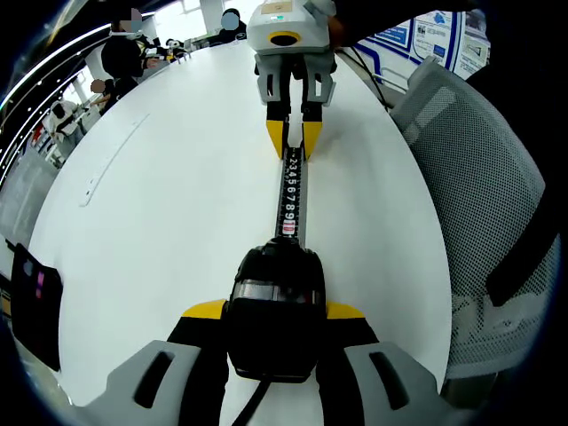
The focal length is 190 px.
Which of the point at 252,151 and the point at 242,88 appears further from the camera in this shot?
the point at 242,88

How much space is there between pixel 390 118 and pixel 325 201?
24.9cm

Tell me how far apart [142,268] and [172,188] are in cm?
11.1

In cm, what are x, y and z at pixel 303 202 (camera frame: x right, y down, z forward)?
(2.5, -1.3, 19.4)

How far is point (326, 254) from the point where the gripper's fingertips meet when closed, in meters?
0.071

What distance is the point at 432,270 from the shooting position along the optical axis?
15.0 cm

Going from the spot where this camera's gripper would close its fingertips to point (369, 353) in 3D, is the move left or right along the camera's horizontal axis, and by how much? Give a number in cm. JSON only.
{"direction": "right", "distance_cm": 3.3}

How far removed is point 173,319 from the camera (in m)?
0.140

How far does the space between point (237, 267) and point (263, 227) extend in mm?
47

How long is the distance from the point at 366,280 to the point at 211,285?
0.145 metres

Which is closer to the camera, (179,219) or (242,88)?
(179,219)

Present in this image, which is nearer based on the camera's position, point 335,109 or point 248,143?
point 248,143

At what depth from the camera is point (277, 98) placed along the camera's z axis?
0.181 metres

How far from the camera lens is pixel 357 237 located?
0.575 ft

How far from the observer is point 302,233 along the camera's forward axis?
0.178 metres

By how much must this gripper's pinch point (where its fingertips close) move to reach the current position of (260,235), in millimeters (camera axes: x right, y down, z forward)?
(-22, -39, 66)

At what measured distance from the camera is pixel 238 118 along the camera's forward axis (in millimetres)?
288

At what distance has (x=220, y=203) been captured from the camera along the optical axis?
0.202 metres

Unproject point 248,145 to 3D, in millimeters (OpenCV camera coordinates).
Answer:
(-43, -99, 248)

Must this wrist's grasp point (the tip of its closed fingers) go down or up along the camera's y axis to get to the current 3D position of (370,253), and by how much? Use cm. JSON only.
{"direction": "up", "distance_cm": 2.2}

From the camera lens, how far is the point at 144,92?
0.542m

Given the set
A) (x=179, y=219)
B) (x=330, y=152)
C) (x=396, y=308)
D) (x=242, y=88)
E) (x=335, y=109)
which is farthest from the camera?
(x=242, y=88)

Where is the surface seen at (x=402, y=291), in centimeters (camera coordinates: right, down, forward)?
(12.2, 7.5, 14.5)

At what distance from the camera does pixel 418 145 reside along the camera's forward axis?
24.1 cm

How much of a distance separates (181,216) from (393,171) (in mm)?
272

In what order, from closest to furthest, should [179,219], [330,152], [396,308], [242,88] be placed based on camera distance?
[396,308] < [179,219] < [330,152] < [242,88]

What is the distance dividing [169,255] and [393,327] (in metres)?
0.239
